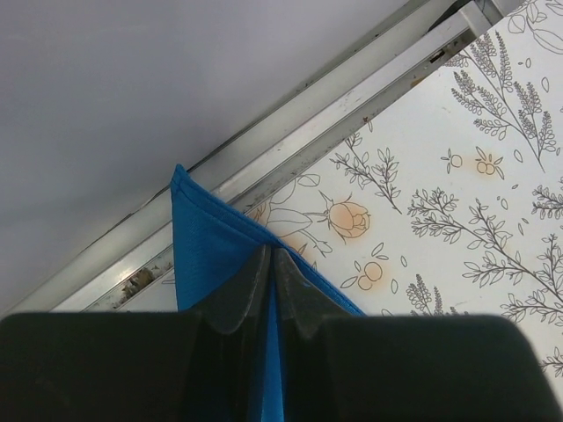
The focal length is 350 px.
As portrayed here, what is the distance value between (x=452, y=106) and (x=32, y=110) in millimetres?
176

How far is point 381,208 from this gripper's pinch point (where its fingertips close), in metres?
0.05

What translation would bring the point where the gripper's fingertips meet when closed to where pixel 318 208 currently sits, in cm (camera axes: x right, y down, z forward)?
(2.1, -2.0, 0.6)

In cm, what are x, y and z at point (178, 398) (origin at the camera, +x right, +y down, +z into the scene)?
(-1.1, 2.1, 3.9)

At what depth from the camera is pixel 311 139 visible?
0.568ft

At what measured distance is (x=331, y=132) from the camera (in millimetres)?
175

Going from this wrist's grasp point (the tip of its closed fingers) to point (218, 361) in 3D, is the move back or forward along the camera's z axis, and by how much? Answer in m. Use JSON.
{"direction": "back", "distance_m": 0.100}

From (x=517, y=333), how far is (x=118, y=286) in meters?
0.17

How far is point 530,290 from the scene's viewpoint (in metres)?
0.16

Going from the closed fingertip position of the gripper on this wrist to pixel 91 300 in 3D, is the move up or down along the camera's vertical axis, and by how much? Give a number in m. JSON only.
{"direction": "down", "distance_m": 0.023}

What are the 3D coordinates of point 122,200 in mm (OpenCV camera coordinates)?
(-81, -8, 183)

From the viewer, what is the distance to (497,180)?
0.524 ft

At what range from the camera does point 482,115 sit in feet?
0.52

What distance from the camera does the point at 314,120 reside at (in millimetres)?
174

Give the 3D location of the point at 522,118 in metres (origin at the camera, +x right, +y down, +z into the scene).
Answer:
(0.117, -0.045, 0.161)

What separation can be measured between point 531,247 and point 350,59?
0.434 feet

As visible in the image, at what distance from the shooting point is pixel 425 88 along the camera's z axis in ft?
0.52

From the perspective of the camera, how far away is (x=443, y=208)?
15.8 centimetres

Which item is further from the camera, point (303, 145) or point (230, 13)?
point (303, 145)

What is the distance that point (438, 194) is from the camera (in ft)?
0.52

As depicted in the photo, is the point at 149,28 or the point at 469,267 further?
the point at 469,267

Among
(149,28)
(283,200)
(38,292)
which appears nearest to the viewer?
(149,28)

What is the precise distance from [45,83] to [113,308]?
0.10 m

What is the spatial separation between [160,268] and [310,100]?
11.9 cm

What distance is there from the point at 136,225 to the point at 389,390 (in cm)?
18.3

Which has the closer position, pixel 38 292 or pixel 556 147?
pixel 556 147

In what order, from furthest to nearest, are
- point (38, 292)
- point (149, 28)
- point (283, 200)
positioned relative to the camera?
point (38, 292)
point (283, 200)
point (149, 28)
